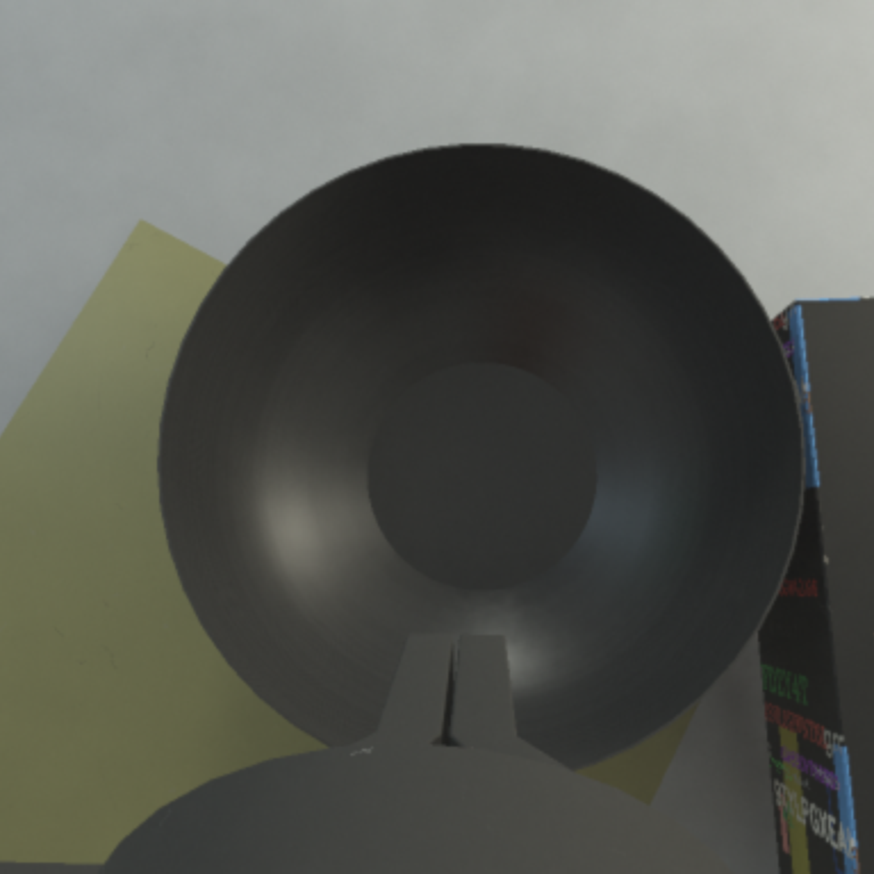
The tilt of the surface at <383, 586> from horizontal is 29 degrees.
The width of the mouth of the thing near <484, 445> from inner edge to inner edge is 21.3 cm.
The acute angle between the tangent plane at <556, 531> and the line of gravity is 90 degrees.
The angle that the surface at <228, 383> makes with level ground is 65 degrees.
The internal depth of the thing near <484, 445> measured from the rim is 8.2 cm.
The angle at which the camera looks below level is 80 degrees.
